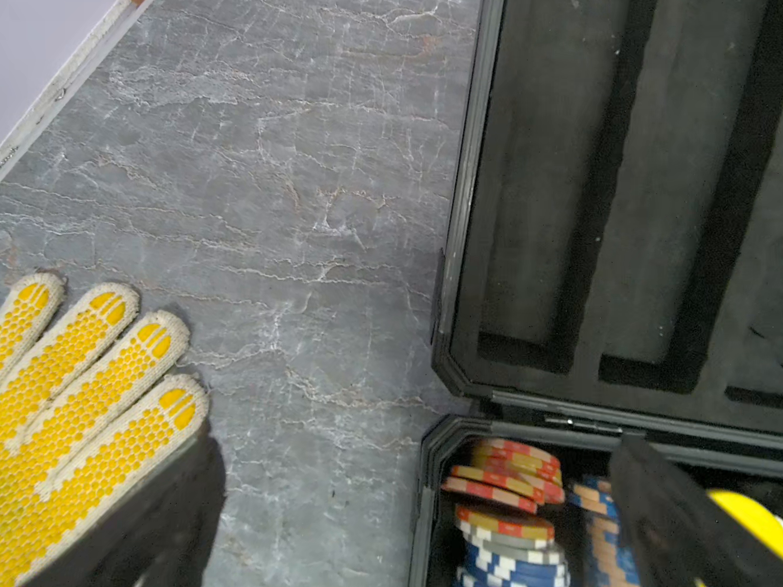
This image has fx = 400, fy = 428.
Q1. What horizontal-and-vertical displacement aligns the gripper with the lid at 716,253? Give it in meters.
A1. 0.123 metres right; 0.012 metres up

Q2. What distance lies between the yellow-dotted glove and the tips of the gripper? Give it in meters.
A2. about 0.208 metres

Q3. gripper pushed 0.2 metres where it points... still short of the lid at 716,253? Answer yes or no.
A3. no

